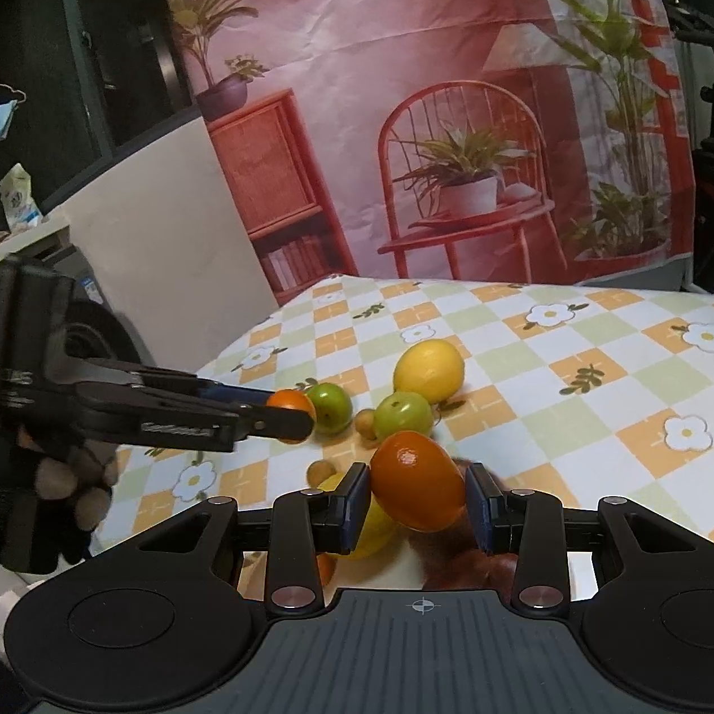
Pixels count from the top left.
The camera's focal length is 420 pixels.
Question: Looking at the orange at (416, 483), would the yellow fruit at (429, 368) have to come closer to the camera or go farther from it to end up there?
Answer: Closer.

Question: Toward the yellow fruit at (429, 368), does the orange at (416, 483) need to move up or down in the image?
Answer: Up.

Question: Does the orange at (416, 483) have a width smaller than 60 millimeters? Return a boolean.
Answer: True

